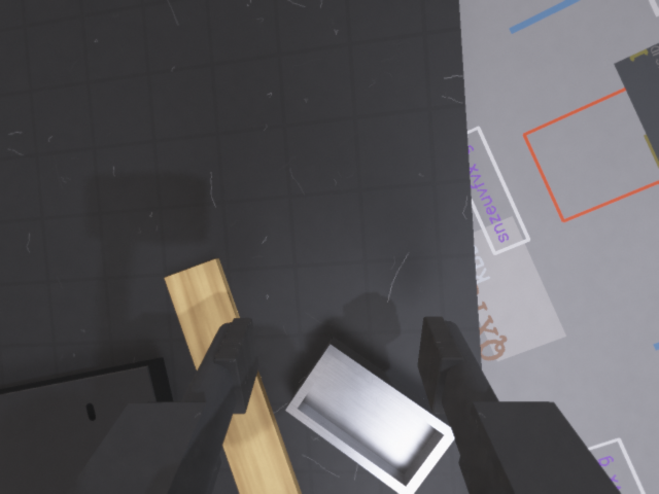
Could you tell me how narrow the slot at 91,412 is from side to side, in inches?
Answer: 0.2 inches
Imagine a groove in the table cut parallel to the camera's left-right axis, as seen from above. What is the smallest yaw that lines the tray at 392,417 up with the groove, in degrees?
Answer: 33 degrees
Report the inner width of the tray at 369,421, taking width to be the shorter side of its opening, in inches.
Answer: 1.3 inches
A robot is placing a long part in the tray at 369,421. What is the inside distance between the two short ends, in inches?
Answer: 2.5 inches
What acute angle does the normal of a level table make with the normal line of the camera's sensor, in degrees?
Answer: 7 degrees
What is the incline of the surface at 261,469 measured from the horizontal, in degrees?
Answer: 0 degrees
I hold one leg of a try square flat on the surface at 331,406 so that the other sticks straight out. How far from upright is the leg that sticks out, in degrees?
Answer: 0 degrees
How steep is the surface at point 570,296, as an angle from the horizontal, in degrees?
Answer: 0 degrees
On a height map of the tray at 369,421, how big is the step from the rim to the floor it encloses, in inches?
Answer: 0.3 inches
